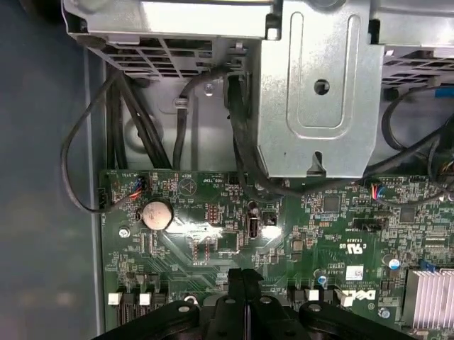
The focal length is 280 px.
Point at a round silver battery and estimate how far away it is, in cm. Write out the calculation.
Pixel: (157, 212)
Edge pixels: (140, 214), (173, 214)
Size in the image = 173 - 140 = 33 px
Physical size ~ 2.3 cm
Distance from the camera = focal length * physical size / size in the image = 280 * 2.3 / 33 = 19.5 cm
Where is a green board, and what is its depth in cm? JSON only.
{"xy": [213, 240], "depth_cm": 20.1}
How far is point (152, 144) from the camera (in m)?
0.198
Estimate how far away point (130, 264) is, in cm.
20.0
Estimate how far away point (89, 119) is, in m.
0.179
